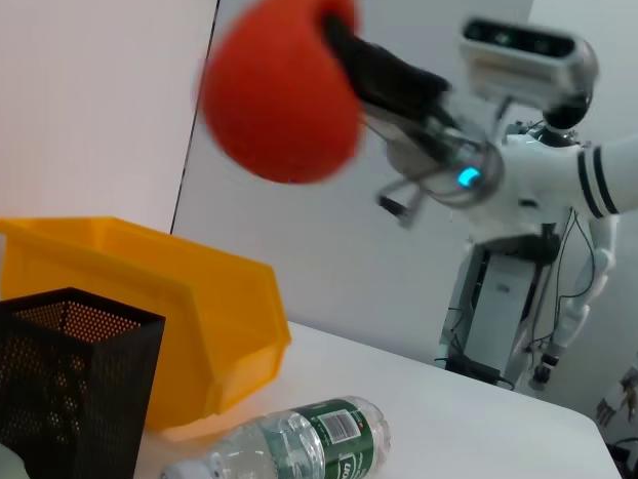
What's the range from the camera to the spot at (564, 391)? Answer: 8.6 ft
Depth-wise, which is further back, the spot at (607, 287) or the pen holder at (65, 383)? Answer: The spot at (607, 287)
